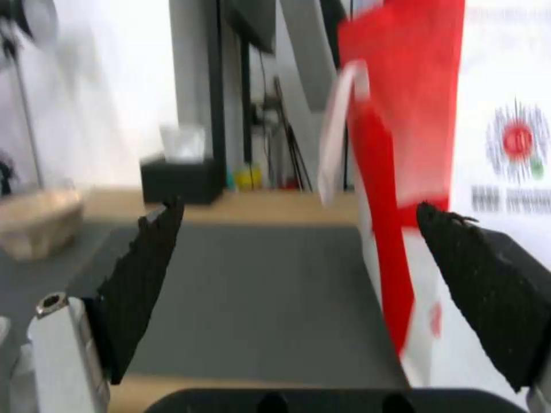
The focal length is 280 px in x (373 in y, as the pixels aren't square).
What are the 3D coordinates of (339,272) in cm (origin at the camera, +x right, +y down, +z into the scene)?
(10.9, 8.6, 47.5)

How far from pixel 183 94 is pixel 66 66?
1.200 feet

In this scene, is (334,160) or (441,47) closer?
(441,47)

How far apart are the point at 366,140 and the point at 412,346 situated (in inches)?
6.12

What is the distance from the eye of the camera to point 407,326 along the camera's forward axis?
0.262 m

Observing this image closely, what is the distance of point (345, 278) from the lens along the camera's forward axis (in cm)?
45.7

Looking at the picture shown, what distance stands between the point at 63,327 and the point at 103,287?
1.0 centimetres

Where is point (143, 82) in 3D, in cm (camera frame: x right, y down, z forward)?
(-40.8, -28.6, 86.4)

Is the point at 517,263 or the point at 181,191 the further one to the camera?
the point at 181,191

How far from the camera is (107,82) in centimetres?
87.6

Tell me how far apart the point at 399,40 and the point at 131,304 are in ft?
0.810

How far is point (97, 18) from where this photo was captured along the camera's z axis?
833mm

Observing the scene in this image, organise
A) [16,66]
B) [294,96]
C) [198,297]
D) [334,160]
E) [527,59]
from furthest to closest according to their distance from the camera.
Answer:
1. [294,96]
2. [16,66]
3. [198,297]
4. [334,160]
5. [527,59]

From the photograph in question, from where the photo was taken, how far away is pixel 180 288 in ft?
1.459

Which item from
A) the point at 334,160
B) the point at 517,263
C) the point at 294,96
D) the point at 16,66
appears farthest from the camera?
the point at 294,96

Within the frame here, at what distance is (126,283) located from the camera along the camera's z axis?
80 mm

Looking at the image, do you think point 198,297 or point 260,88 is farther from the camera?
point 260,88

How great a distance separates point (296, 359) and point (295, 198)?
528mm

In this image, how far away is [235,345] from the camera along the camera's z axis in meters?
0.340

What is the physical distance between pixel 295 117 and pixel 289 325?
2661 millimetres

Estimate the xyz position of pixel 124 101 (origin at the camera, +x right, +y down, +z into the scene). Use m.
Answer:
(-0.478, -0.248, 0.884)

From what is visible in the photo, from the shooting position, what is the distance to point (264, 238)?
59.6cm

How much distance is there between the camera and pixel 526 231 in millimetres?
207
